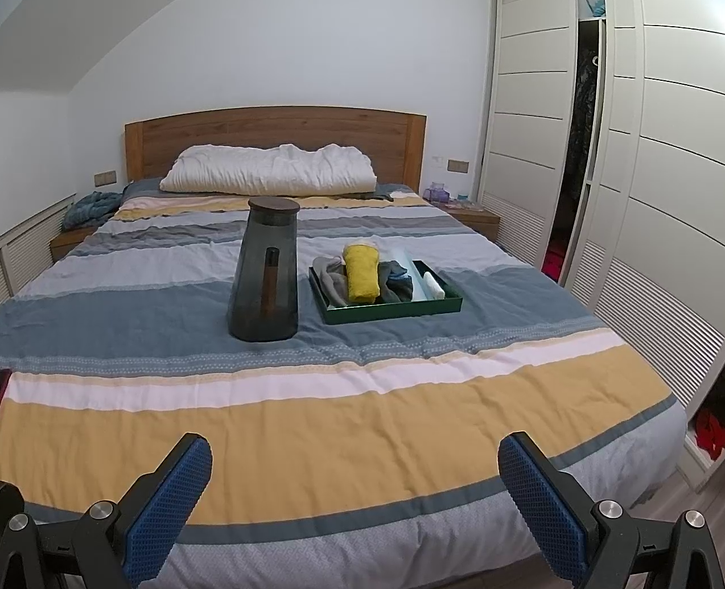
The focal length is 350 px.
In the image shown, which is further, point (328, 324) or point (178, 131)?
point (178, 131)

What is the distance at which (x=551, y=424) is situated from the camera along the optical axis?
47.7 centimetres

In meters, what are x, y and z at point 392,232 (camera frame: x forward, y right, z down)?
(1.265, 0.109, -0.225)

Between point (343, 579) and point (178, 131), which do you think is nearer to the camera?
point (343, 579)

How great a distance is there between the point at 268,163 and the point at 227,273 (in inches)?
39.29

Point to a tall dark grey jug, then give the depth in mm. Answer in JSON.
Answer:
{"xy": [267, 273], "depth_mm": 556}

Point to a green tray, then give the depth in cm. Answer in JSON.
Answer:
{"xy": [395, 311], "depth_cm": 71.6}

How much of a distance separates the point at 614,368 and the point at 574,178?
144.1 cm

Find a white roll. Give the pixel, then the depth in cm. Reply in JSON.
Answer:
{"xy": [433, 283], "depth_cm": 78.7}

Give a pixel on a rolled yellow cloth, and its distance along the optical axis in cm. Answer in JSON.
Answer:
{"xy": [361, 273], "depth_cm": 73.5}

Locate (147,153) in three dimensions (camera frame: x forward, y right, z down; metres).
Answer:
(1.759, -1.298, -0.909)

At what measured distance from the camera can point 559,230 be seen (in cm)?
185.2

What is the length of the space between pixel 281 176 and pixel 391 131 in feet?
2.81

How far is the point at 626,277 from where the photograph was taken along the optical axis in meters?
1.33

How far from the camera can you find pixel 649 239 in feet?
3.87

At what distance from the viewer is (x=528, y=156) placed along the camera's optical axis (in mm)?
1882

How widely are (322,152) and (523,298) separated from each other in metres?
1.38

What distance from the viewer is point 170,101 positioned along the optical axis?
1694mm

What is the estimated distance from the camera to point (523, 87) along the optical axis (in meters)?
1.79

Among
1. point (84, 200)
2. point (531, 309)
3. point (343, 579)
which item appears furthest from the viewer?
point (84, 200)

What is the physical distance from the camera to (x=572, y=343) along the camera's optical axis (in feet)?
2.29
